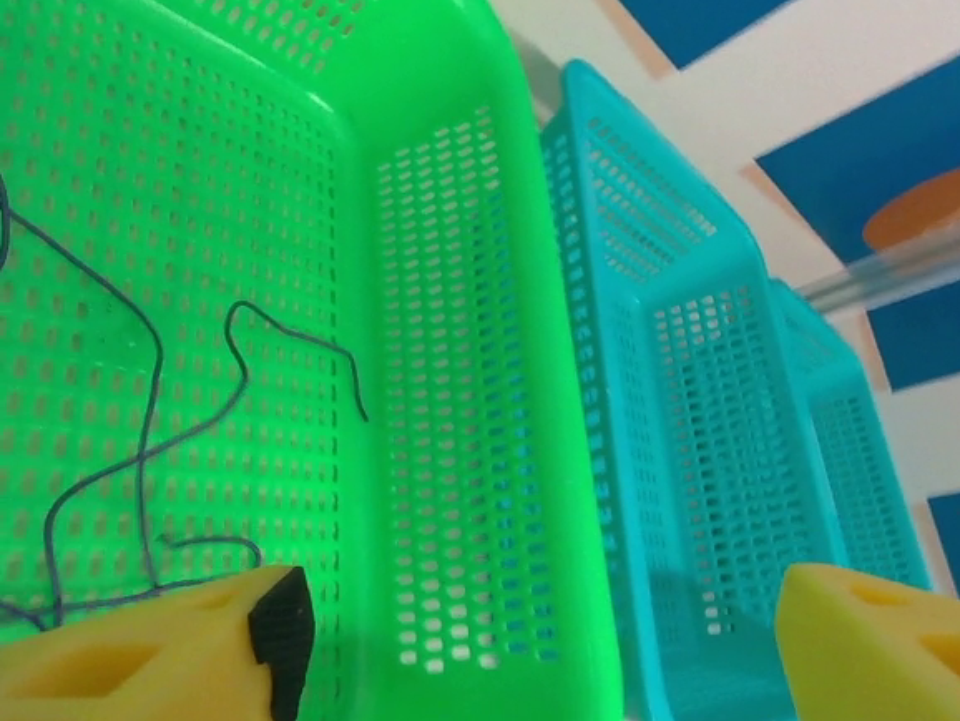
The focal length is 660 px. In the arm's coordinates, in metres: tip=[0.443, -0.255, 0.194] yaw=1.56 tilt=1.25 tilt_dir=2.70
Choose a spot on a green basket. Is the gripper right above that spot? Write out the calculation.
Green basket: at (296, 135)
Going straight down, the gripper lands at: (75, 692)
Error right in the image ≈ 0.007 m
Error up in the image ≈ 0.241 m
Image right, in the arm's axes = (cos(yaw), sin(yaw)) = (cos(1.56), sin(1.56)) = (0.011, 1.000)
Image up, in the arm's axes = (-sin(yaw), cos(yaw)) = (-1.000, 0.011)
Move = error right × image right + error up × image up = 0.007 × (0.011, 1.000) + 0.241 × (-1.000, 0.011) = (-0.241, 0.010) m
Target = tip + move = (0.443, -0.255) + (-0.241, 0.010) = (0.202, -0.245) m
Distance to move = √((-0.241)² + 0.010²) = 0.241 m
Lined up (within 0.02 m)? 0.241 ≥ 0.02, so no
